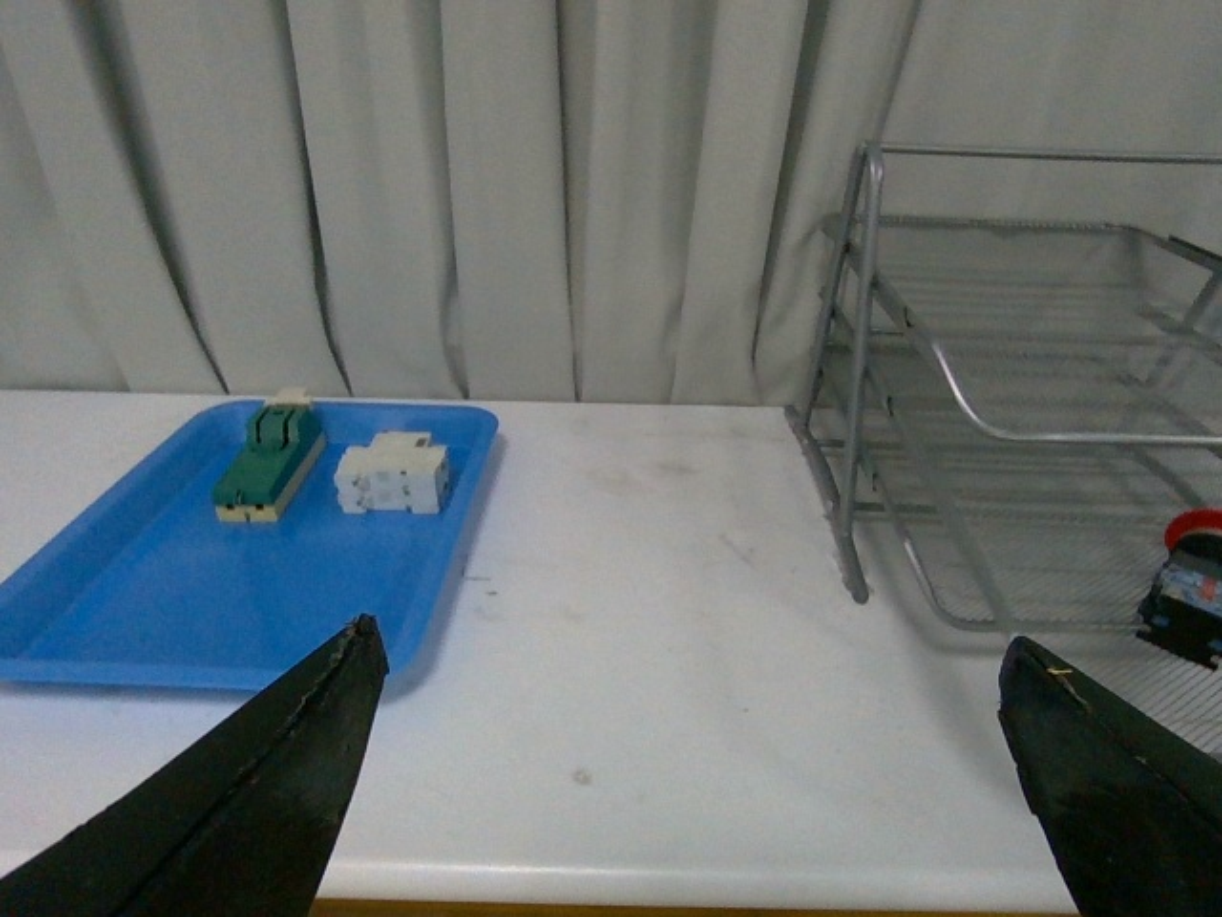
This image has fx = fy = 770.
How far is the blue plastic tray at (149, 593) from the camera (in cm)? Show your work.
True size ≈ 27.2 cm
Edges: (51, 539), (458, 550)
Size in the image = sqrt((458 - 51)^2 + (550 - 539)^2) = 407 px
Depth = focal length * true size / size in the image = 770 * 27.2 / 407 = 51.5 cm
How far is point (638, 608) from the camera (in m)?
0.499
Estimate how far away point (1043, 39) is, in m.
0.561
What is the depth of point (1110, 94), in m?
0.583
